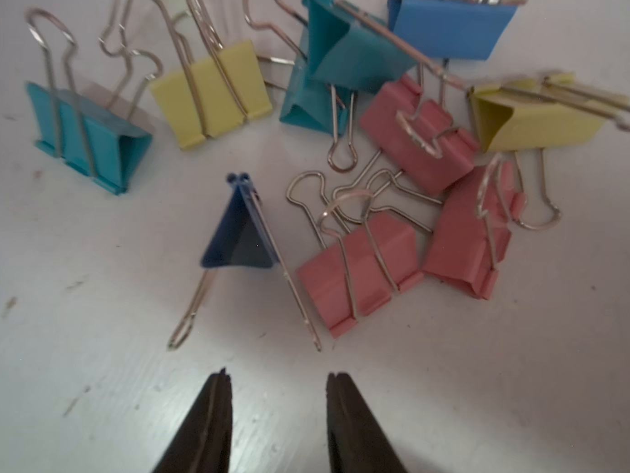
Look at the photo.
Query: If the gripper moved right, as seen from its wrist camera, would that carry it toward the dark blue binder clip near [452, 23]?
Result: Yes
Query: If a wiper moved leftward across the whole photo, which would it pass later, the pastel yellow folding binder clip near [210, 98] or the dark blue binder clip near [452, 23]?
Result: The pastel yellow folding binder clip
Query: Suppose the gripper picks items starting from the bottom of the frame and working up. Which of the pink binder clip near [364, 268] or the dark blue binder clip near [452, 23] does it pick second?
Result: The dark blue binder clip
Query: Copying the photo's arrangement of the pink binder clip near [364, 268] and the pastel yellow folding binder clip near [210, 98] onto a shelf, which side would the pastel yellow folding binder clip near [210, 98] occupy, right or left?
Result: Left
